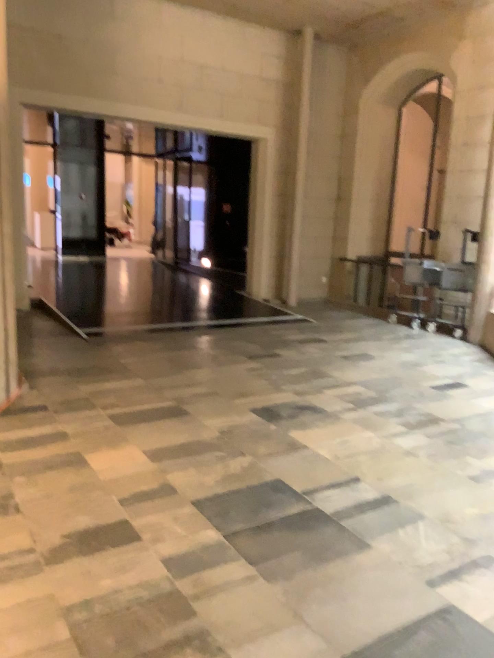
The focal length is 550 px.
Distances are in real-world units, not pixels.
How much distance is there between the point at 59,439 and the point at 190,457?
922 millimetres

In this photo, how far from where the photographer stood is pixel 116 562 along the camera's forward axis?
2387 millimetres

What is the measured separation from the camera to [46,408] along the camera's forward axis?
4.18 meters

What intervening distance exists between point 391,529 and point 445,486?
2.22 feet

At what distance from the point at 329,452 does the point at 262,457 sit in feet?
1.54

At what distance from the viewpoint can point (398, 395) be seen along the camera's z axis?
16.1 feet

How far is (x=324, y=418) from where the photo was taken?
4254 mm

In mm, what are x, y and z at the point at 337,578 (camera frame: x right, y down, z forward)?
(383, 1083, 2348)

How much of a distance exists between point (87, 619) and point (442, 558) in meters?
1.58

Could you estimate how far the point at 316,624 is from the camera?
207 centimetres

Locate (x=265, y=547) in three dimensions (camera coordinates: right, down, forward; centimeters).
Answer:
(8, 103, 254)

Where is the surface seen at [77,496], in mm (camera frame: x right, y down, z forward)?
(-921, 912, 2939)

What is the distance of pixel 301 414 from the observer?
434 centimetres

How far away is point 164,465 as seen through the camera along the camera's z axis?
3.34 meters

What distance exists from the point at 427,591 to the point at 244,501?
3.38ft

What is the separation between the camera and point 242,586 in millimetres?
2270

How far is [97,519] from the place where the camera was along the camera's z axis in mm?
2721
